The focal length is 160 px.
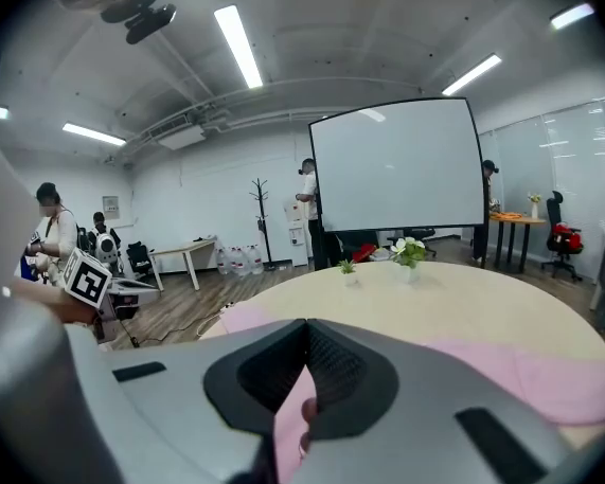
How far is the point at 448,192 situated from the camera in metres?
0.776

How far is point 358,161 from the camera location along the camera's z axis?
999mm

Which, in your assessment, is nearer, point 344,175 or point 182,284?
point 344,175

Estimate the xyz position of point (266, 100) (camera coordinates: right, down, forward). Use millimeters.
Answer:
(-704, -2710, 2427)

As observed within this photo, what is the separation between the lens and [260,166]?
114.65 inches

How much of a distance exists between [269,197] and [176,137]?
2201 millimetres

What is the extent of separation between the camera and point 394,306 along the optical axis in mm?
374

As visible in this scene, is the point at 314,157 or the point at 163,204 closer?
the point at 314,157

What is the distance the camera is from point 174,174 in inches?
116.14

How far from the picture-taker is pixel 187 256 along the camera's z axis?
226.4cm

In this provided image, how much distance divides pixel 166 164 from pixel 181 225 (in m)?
1.537

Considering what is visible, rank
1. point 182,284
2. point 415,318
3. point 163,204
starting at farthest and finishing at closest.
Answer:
point 163,204 > point 182,284 > point 415,318

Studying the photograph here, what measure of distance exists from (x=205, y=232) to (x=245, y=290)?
5.796 feet

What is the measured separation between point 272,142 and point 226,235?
2.096 m

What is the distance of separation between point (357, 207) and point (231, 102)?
3026 mm

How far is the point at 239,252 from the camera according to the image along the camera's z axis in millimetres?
2932

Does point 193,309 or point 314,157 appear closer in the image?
point 314,157

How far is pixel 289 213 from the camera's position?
2969 mm

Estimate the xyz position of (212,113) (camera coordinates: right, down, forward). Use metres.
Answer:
(-1.630, -2.298, 2.200)

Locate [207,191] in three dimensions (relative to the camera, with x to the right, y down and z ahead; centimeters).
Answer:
(-199.8, -106.2, 299.6)

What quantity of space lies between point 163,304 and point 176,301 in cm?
21.1

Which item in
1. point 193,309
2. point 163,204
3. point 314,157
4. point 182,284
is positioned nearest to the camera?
point 314,157

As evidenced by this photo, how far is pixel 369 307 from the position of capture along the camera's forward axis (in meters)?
0.396
